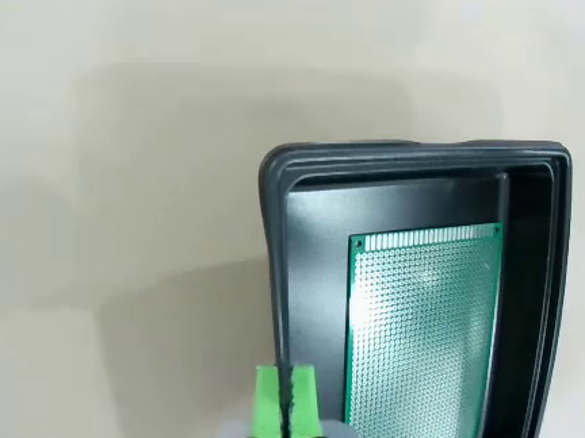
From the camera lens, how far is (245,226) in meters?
0.208

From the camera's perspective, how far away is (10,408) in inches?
6.98

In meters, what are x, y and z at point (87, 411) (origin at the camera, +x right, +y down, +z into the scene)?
(-0.091, 0.084, 0.191)

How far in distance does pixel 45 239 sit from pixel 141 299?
0.047m

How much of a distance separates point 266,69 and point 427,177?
8.5cm

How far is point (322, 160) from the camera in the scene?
0.405 feet

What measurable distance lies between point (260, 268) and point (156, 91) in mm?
88

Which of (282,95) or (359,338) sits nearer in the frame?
(359,338)

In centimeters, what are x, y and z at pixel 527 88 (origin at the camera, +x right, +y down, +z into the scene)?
(13.8, -7.8, 25.8)

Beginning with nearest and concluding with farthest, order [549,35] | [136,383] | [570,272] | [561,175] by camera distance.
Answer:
1. [561,175]
2. [136,383]
3. [549,35]
4. [570,272]

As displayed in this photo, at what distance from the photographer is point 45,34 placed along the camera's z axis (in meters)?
0.169

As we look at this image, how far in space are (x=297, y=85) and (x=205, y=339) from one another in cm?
11.9

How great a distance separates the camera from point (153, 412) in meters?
0.202

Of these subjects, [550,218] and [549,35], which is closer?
[550,218]

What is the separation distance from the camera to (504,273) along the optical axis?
0.188 metres

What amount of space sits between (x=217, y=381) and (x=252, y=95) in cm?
12.8

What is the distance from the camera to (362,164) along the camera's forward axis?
0.131 metres

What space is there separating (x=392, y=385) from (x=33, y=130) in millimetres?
172

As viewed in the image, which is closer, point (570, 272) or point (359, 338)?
point (359, 338)

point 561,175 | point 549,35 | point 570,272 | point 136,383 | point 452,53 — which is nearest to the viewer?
point 561,175

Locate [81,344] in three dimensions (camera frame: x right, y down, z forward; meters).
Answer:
(-0.089, 0.052, 0.188)

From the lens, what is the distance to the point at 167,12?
185 mm

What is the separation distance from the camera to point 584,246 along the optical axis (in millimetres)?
295
